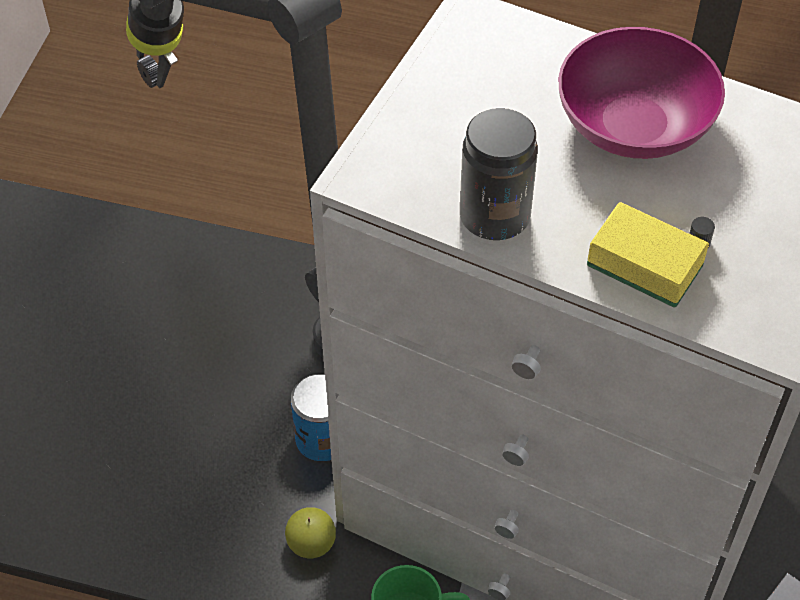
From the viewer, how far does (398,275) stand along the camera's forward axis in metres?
1.419

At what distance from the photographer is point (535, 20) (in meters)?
1.537

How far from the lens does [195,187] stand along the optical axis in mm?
3231

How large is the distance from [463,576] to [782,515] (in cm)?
43.5

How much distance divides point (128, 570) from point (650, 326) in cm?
88.1

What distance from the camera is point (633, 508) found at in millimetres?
1541

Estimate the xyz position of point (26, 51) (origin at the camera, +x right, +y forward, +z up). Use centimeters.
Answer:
(-85.6, 340.7, 57.0)

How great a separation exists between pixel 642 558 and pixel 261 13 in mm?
732

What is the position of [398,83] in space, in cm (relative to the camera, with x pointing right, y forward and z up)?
(-0.2, 148.4, 21.6)

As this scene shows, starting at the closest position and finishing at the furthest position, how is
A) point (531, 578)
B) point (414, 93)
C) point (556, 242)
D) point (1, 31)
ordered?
point (556, 242) < point (414, 93) < point (531, 578) < point (1, 31)

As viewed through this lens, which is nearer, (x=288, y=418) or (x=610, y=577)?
(x=610, y=577)

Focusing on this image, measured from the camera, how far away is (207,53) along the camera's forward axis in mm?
3470

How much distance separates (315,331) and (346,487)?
12.52 inches

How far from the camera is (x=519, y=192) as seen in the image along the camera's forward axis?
1.313 meters

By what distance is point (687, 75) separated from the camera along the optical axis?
1.455 m

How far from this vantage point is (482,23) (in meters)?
1.534

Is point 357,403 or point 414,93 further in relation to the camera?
point 357,403
